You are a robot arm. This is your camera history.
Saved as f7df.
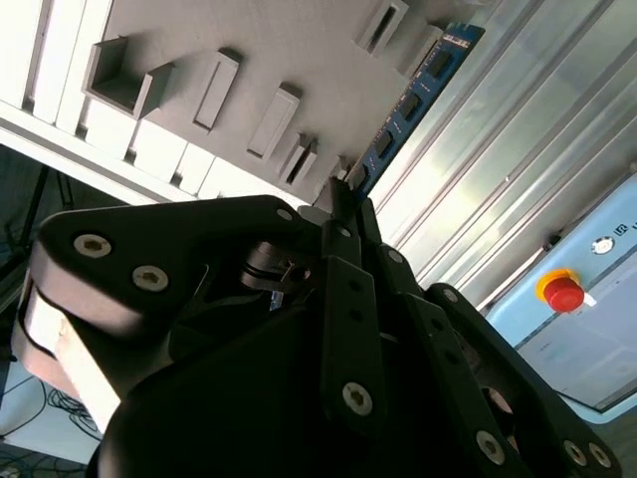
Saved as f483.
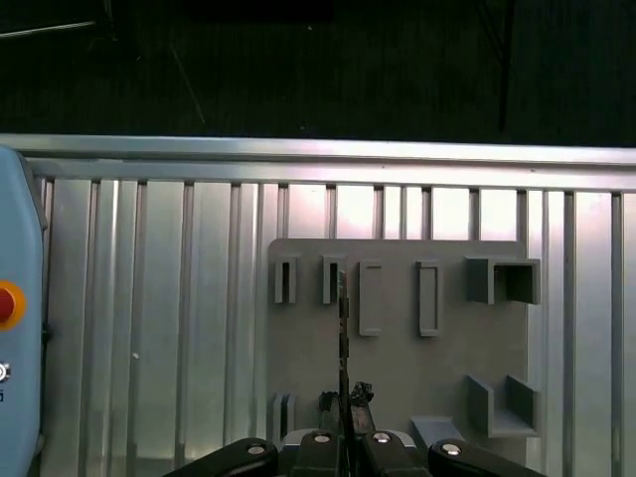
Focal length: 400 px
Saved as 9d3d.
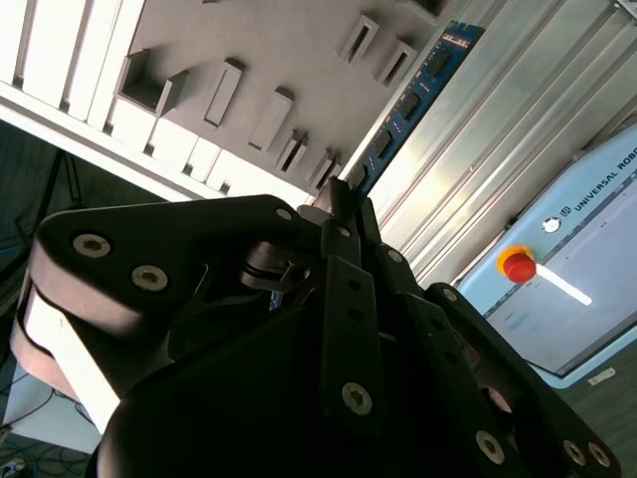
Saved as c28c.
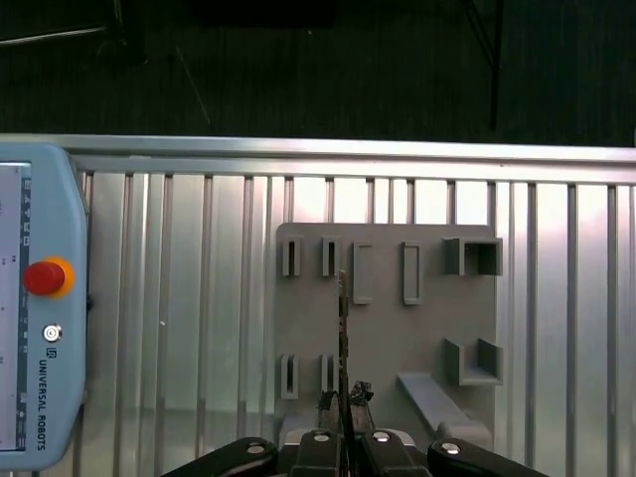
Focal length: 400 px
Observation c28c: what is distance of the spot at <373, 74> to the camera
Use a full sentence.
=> From where the picture was taken, the spot at <373, 74> is about 46.5 inches away.
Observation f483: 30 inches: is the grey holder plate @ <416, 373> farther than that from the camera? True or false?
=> false
